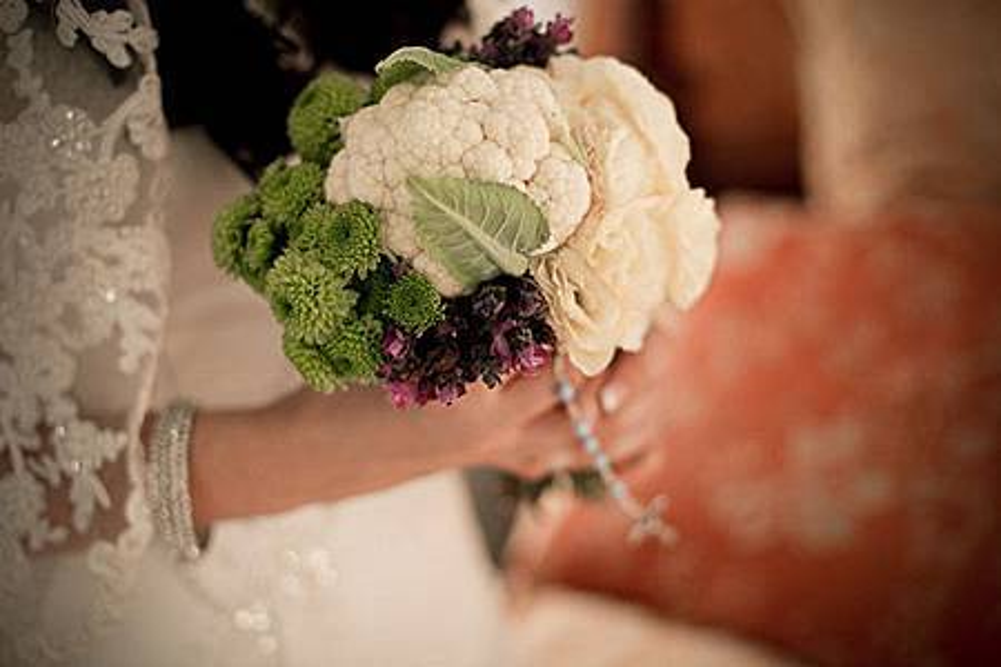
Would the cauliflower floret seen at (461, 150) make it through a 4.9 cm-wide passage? No
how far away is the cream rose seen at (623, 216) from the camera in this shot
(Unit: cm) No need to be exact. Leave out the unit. 82
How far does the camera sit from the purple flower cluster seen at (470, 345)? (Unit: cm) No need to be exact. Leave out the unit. 79
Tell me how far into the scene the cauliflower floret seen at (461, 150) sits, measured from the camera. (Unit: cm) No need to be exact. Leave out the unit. 79
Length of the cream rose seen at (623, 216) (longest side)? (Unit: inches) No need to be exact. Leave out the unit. 6
